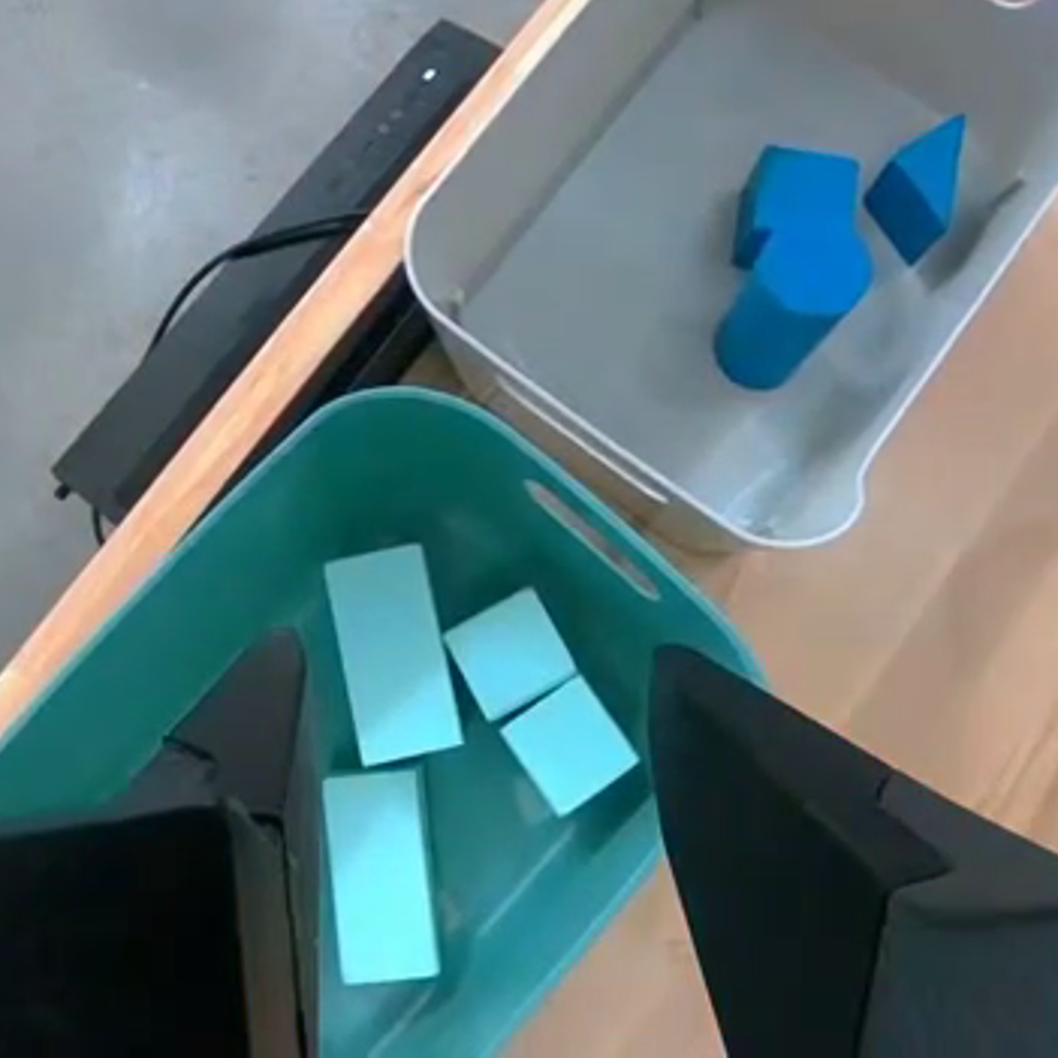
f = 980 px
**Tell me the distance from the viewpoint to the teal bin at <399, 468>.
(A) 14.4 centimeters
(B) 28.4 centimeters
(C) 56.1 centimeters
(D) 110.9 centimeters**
B

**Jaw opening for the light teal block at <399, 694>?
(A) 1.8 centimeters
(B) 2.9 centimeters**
B

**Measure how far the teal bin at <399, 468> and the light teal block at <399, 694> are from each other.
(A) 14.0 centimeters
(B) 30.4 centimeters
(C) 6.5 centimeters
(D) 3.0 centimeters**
C

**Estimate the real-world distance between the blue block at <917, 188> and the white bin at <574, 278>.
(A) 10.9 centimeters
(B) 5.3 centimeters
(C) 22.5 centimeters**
A

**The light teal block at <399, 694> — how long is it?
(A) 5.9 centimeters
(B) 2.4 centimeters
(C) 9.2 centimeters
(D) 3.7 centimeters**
A

